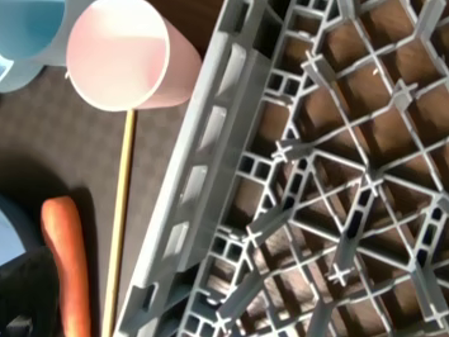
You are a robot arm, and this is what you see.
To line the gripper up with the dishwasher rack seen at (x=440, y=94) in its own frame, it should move 12.0 centimetres right and 2.8 centimetres down.
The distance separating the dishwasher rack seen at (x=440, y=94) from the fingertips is 24.0 centimetres.
